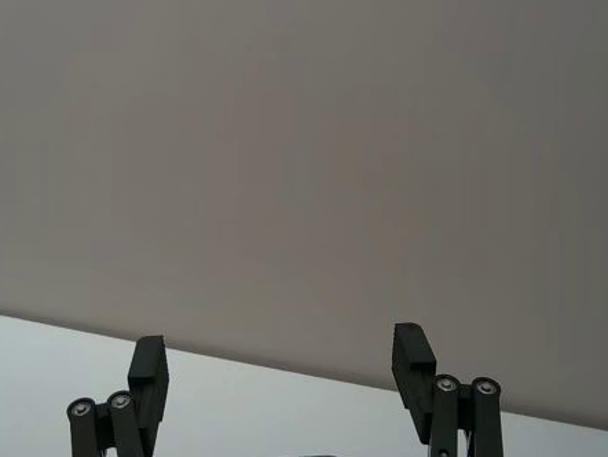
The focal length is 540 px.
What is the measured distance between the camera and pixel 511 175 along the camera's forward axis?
0.373 metres

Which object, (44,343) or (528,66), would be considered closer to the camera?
(528,66)

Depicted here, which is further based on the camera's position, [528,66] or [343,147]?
[343,147]

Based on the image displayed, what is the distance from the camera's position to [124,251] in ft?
1.520

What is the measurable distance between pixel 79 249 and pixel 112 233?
0.042 metres

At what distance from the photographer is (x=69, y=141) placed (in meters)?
0.430

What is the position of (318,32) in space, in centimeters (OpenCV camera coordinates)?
(0.9, -13.2, 35.9)

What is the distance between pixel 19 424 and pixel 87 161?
20.9 centimetres

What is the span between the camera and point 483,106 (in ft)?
1.174

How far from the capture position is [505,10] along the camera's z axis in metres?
0.333

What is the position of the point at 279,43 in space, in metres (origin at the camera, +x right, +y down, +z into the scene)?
(-0.017, -0.127, 0.366)

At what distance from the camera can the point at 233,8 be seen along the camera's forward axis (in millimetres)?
363

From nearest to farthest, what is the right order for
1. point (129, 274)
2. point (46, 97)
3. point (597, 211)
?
point (597, 211) < point (46, 97) < point (129, 274)

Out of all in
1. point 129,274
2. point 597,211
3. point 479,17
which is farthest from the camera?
point 129,274

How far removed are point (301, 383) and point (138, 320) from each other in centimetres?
16.0

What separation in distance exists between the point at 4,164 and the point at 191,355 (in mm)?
235

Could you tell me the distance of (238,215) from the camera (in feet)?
1.399

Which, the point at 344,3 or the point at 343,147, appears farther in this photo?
the point at 343,147

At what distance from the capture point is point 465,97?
35.8 cm

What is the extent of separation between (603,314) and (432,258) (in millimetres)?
126

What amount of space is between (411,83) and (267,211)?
0.469ft

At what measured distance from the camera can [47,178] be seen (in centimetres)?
45.0

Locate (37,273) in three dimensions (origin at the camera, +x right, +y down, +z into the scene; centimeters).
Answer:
(-25.1, 4.2, 49.5)
